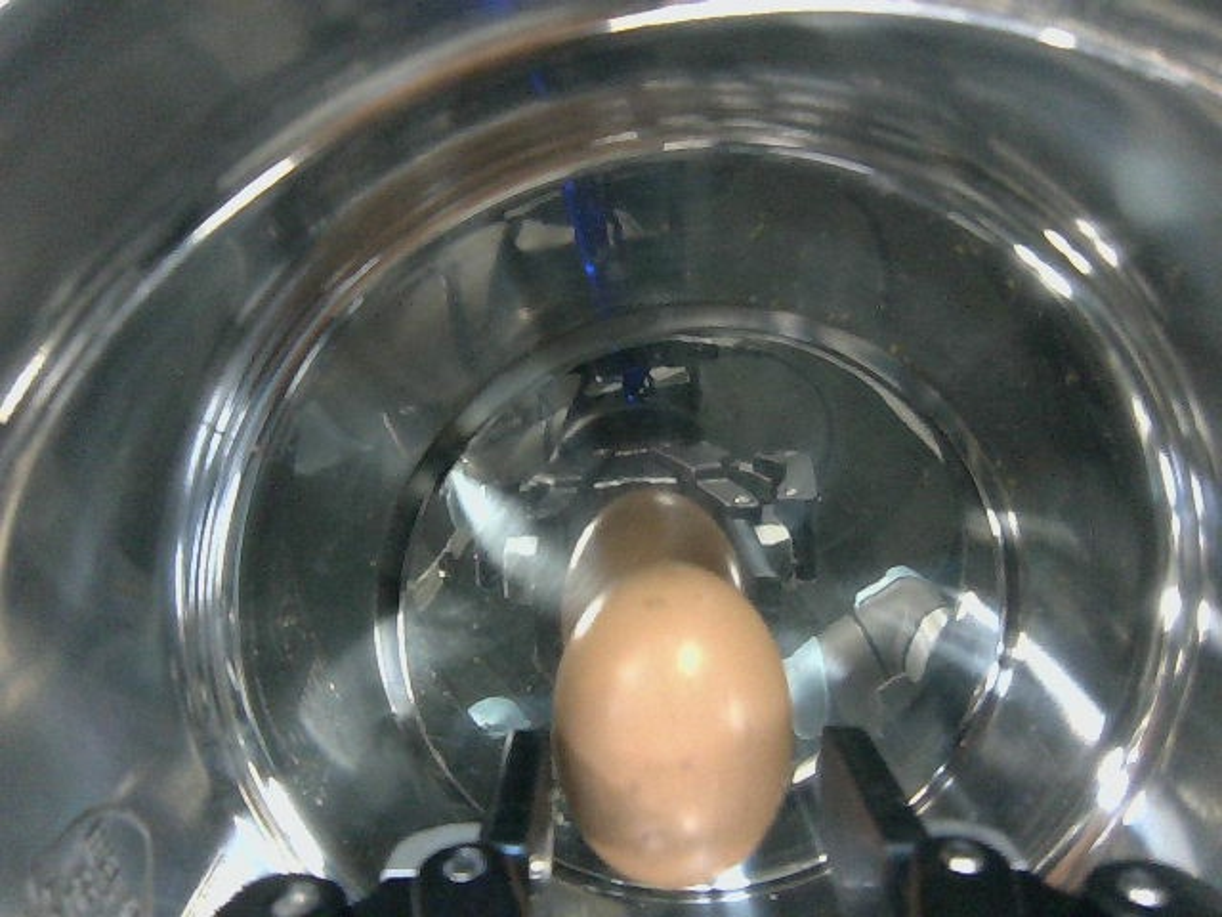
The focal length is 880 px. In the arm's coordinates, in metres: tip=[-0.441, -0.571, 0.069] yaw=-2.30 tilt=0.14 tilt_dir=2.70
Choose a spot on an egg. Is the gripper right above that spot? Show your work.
Egg: at (673, 717)
Going straight down, the gripper lands at: (684, 778)
Gap right in the image: about -0.005 m
Gap up in the image: about 0.026 m
Image right, in the arm's axes = (cos(yaw), sin(yaw)) = (cos(-2.30), sin(-2.30)) = (-0.666, -0.746)
Image up, in the arm's axes = (-sin(yaw), cos(yaw)) = (0.746, -0.666)
Move = gap right * image right + gap up * image up = -0.005 * (-0.666, -0.746) + 0.026 * (0.746, -0.666) = (0.023, -0.014) m
Goal = tip + move = (-0.441, -0.571) + (0.023, -0.014) = (-0.418, -0.585) m
Length of the move = sqrt(0.023^2 + (-0.014)^2) = 0.027 m
Lined up (within 0.02 m)? 0.027 >= 0.02, so no
